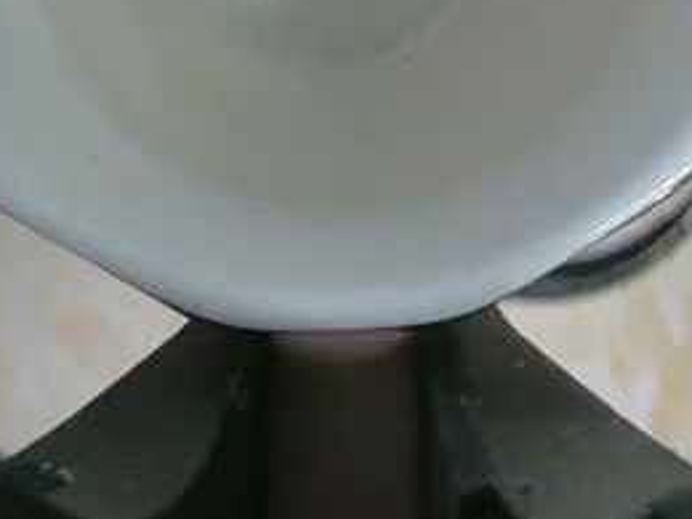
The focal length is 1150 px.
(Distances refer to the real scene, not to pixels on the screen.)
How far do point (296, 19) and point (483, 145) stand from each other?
32mm

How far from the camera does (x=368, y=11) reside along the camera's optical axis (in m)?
0.123

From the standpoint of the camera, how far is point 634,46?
9.5 centimetres

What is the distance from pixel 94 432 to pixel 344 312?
2.3 cm

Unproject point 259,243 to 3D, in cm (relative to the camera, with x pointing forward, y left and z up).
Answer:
(9.9, 0.7, 0.2)

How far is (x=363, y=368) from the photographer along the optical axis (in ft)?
0.359

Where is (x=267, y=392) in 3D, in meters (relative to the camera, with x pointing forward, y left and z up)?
(0.111, 0.007, -0.012)

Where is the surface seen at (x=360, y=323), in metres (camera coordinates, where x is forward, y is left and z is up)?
(0.099, -0.001, -0.005)

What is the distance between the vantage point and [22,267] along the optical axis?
10.38 inches

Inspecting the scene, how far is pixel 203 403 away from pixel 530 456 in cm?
2.6

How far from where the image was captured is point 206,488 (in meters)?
0.080

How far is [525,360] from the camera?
10.1cm

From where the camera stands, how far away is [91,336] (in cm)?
27.0

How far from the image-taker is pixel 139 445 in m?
0.083

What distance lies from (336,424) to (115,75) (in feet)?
0.128

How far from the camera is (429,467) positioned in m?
0.102

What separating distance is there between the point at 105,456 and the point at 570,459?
32 mm
